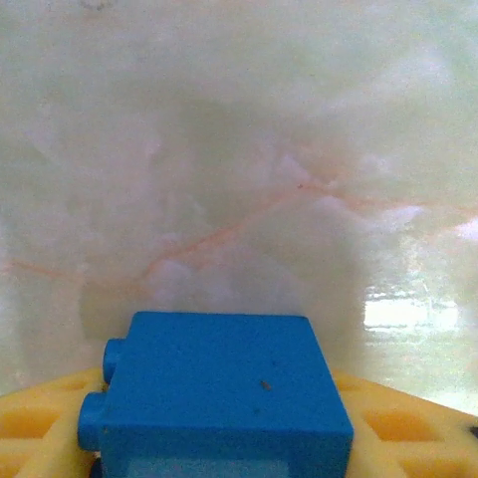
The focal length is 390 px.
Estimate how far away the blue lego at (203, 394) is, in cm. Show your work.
Actual span ≈ 4.3 cm
Endpoints: (89, 394), (338, 394)
Span in pixels = 338 - 89 = 249 px
Distance from the camera = focal length * actual span / span in pixels = 390 * 4.3 / 249 = 6.7 cm
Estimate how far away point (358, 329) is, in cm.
8.8
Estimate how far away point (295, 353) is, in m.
0.075
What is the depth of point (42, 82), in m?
0.071
